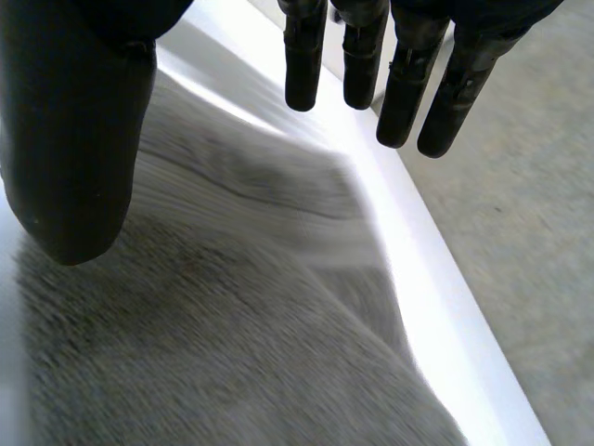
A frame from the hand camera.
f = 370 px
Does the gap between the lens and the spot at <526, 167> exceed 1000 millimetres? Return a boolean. False
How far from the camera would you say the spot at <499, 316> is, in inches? About 21.9 inches.
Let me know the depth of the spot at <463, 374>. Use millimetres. About 400 millimetres.
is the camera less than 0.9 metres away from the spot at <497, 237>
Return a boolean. True
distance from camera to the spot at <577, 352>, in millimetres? About 485 millimetres.
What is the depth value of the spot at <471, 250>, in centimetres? About 61.0 centimetres.
